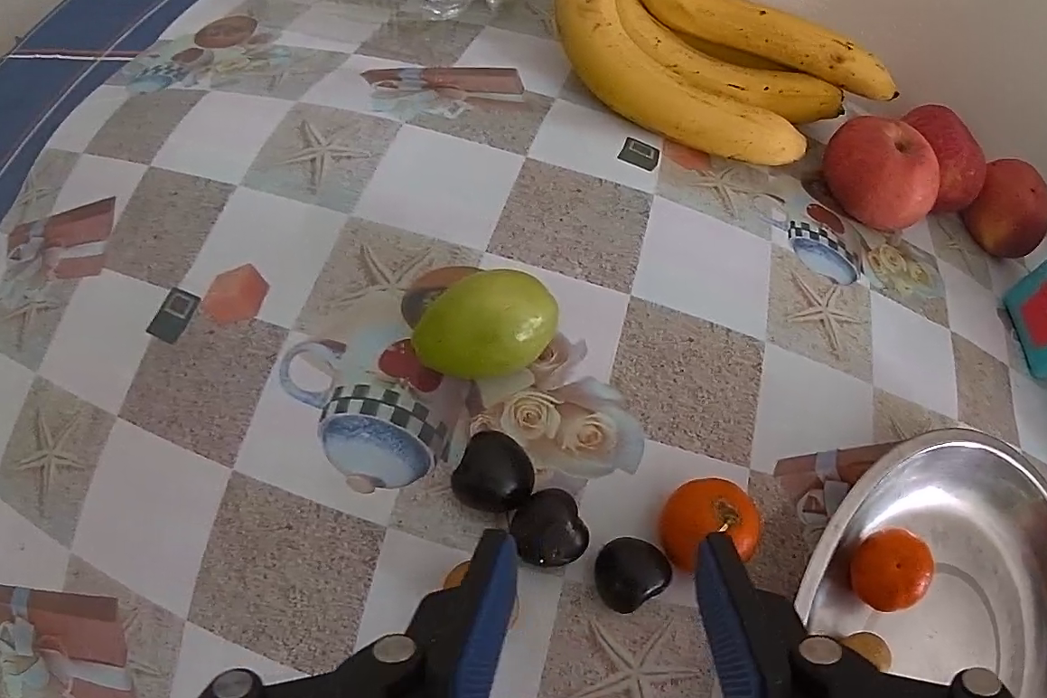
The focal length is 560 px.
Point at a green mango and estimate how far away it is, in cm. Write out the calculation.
Location: (492, 322)
Opposite edges: (420, 359), (551, 294)
Apparent size = √((551 − 420)² + (359 − 294)²) = 146 px
True size ≈ 5.3 cm
Distance from the camera = focal length × true size / apparent size = 560 × 5.3 / 146 = 20.3 cm
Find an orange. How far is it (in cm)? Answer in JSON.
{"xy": [894, 559], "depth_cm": 20.0}
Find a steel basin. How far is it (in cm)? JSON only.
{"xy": [1004, 604], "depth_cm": 23.7}
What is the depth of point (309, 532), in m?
0.18
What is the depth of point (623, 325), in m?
0.24
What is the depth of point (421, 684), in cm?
7.3
